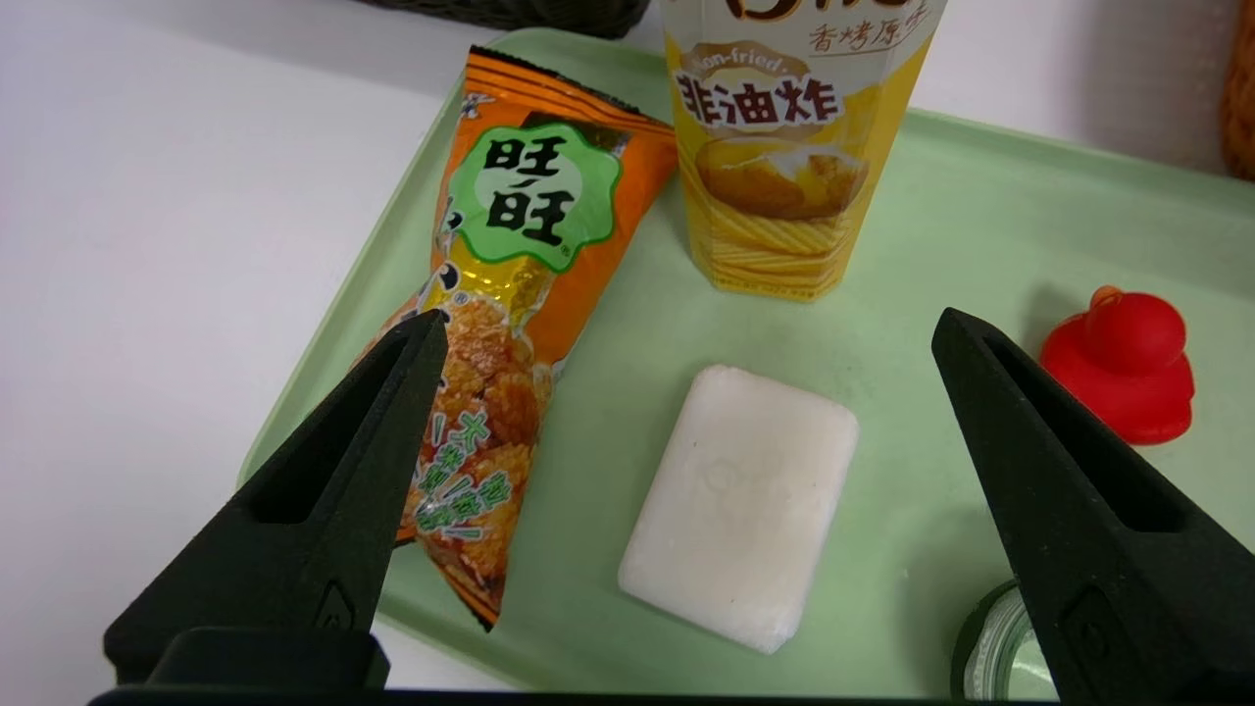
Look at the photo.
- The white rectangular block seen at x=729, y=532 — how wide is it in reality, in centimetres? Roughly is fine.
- Around 6 centimetres
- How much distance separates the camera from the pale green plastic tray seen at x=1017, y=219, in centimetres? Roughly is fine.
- Around 26 centimetres
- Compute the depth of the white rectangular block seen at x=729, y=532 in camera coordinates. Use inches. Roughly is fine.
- Around 8 inches
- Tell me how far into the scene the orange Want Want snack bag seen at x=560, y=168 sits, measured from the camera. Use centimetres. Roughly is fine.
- Around 24 centimetres
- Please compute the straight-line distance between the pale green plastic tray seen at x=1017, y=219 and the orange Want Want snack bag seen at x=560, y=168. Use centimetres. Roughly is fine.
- Around 19 centimetres
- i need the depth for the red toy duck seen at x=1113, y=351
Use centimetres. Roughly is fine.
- Around 21 centimetres
